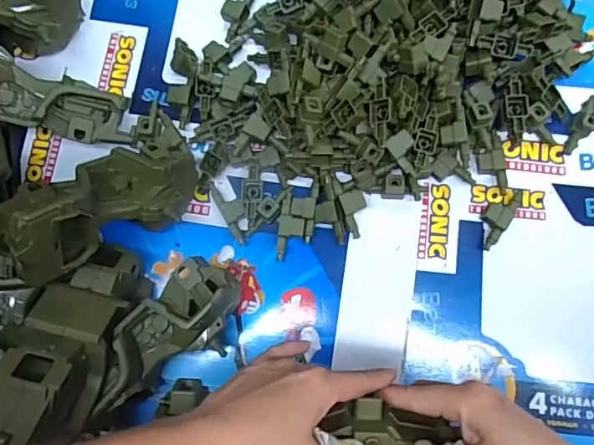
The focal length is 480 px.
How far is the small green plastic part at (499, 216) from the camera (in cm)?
47.8
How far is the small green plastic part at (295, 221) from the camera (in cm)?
47.8
